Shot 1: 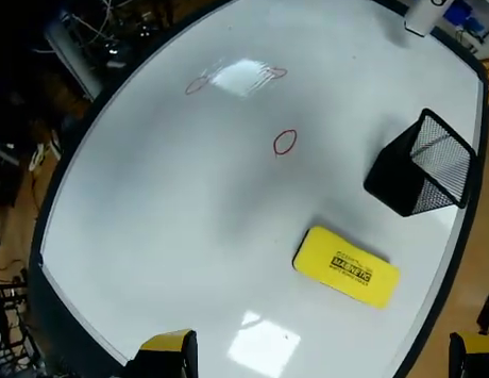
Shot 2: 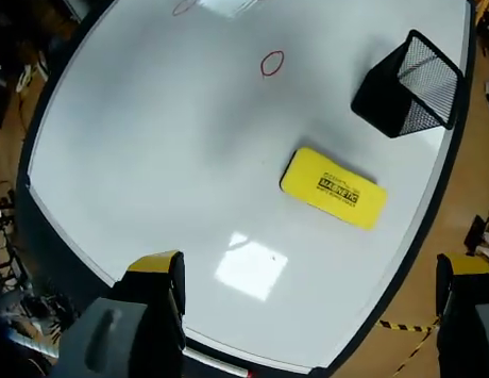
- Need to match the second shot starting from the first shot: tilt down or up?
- down
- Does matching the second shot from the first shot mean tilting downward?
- yes
